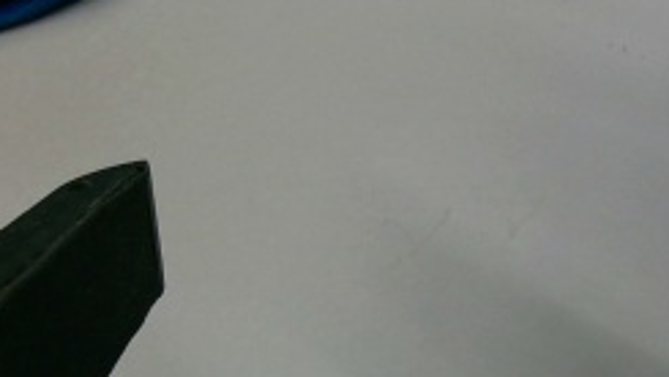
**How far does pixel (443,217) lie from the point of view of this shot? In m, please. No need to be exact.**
0.16 m

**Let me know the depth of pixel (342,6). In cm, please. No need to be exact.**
23 cm

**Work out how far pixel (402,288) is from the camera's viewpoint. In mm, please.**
154 mm

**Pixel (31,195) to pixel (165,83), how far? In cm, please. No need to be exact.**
6 cm

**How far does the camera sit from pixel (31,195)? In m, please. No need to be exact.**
0.21 m

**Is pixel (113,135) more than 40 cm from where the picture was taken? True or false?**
false

